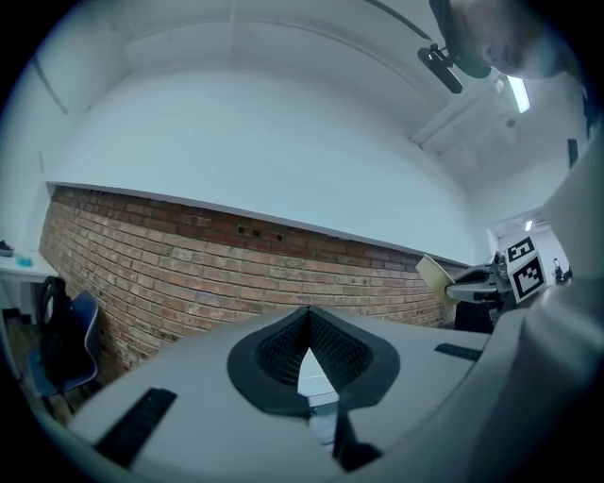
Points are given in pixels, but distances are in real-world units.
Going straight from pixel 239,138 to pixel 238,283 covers 75.3 cm.
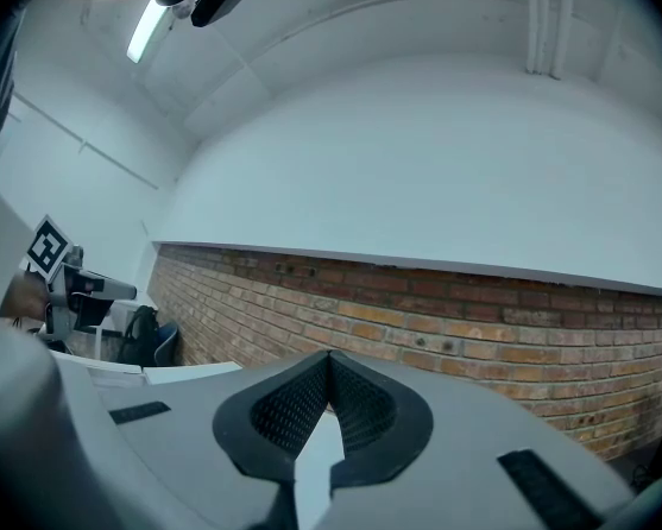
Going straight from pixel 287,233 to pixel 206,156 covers 207.1 cm.
